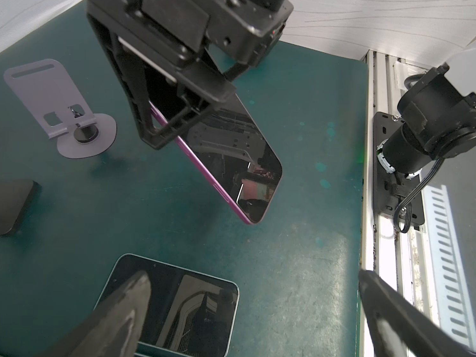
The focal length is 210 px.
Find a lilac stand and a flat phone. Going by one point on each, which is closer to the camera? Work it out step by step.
Lilac stand: at (60, 110), depth ≈ 27.9 cm
Flat phone: at (179, 309), depth ≈ 23.4 cm
Compare the depths: 23.4 < 27.9
Closer: flat phone
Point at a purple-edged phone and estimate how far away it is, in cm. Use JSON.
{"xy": [236, 167], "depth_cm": 17.4}
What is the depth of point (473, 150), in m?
0.39
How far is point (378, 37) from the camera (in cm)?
50.3
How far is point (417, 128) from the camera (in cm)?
26.8
